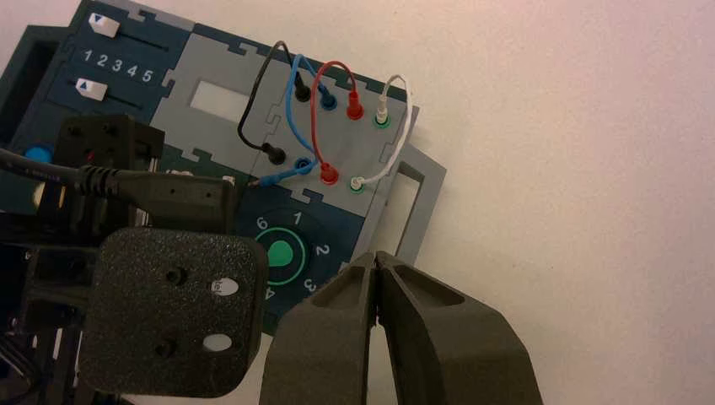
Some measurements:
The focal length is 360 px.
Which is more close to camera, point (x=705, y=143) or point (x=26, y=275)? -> Point (x=26, y=275).
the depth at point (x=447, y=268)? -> 35.4 cm.
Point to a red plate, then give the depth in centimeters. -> I don't see any red plate in this image.
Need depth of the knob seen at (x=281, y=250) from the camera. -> 25.7 cm.
